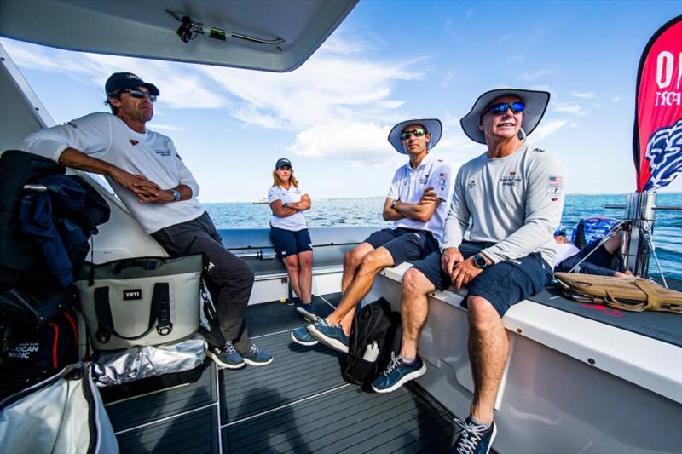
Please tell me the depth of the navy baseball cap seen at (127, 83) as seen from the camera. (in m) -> 1.57 metres.
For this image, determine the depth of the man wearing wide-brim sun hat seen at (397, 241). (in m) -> 1.81 metres.
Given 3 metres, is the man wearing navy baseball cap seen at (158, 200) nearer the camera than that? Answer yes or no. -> Yes.
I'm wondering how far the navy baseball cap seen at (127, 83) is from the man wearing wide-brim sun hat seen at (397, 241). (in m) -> 1.47 metres.
